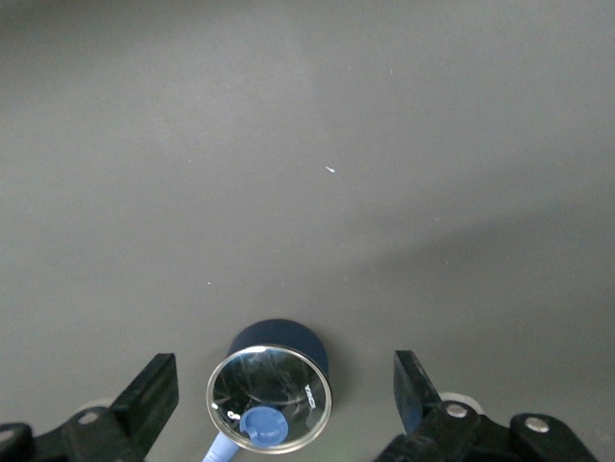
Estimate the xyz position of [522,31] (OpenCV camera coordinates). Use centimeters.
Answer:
(26.0, -25.0, 45.4)

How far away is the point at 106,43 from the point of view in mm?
474

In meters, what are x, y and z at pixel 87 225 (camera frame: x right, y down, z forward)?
(-0.324, -0.014, 0.538)

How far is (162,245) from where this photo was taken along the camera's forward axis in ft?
1.778

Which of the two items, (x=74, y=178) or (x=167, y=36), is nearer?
(x=167, y=36)

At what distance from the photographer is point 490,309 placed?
550 mm

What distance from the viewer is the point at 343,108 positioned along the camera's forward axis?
48.5 cm

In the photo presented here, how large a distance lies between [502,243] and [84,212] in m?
0.600

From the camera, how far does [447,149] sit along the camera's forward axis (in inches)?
19.45

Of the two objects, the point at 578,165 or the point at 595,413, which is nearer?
the point at 578,165

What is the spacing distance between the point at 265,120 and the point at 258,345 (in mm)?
294

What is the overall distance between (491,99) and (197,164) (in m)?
0.397

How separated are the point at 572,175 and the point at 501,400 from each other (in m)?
0.360

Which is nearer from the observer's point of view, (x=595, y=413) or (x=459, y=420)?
(x=459, y=420)

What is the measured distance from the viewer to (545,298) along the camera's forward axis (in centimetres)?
54.3

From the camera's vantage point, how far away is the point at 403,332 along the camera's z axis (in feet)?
1.853

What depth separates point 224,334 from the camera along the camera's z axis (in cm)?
57.6

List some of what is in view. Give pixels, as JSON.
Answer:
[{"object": "saucepan", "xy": [270, 397]}]
